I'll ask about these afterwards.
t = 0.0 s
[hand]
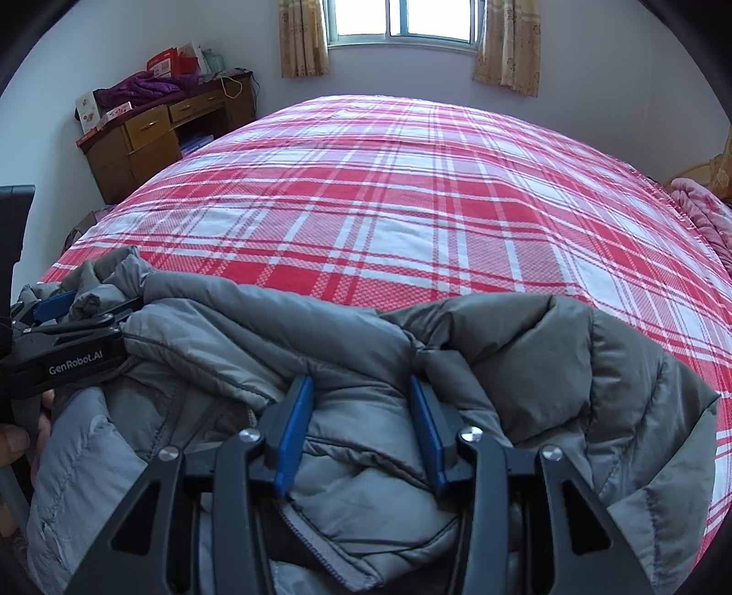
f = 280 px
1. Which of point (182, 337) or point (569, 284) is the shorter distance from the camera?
point (182, 337)
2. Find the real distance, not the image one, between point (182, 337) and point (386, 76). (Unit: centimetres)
192
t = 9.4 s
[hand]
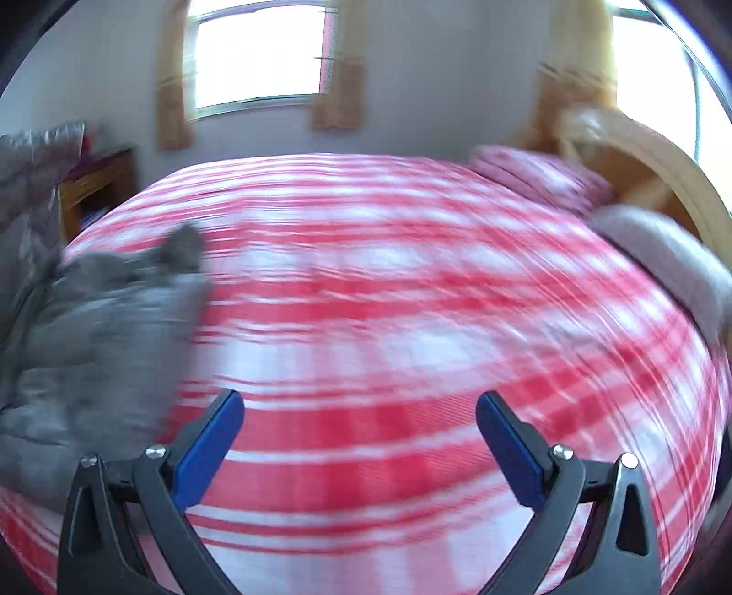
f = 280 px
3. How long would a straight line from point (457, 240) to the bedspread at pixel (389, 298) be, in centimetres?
21
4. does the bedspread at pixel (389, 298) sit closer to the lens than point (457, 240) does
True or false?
True
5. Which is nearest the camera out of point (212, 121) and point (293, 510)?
point (293, 510)
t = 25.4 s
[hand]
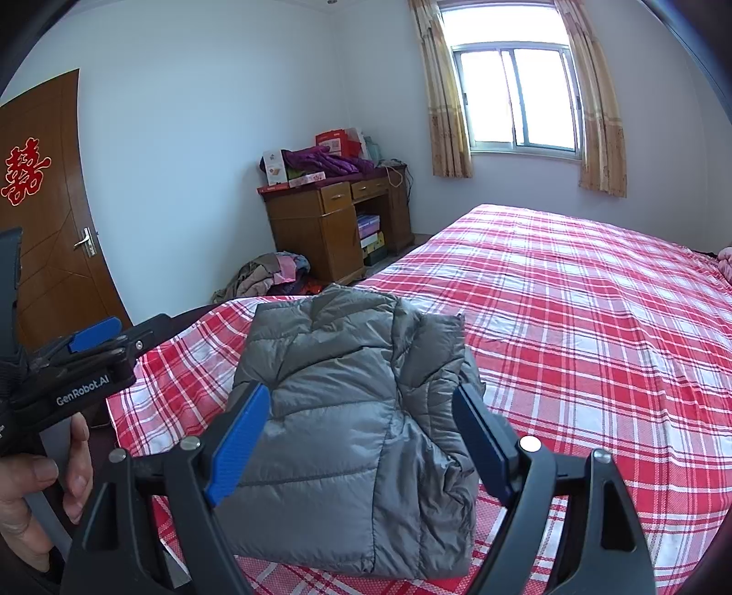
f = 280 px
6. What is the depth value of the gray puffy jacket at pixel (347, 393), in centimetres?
27
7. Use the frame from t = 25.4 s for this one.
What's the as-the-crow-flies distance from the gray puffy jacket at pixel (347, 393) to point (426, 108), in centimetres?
251
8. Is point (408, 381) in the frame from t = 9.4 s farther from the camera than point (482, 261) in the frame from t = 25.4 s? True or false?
False
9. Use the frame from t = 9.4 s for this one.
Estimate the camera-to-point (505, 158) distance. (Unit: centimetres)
93
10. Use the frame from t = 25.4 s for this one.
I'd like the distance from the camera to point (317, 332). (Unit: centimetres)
34
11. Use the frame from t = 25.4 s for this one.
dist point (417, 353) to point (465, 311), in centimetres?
26
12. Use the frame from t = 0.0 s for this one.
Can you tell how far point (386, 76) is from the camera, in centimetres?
129
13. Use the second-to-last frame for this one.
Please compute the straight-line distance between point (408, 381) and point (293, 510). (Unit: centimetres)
12
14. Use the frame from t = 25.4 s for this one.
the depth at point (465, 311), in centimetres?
51
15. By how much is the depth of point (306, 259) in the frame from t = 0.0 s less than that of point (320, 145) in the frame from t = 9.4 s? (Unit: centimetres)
168
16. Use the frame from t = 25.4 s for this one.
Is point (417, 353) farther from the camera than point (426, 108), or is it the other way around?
point (426, 108)
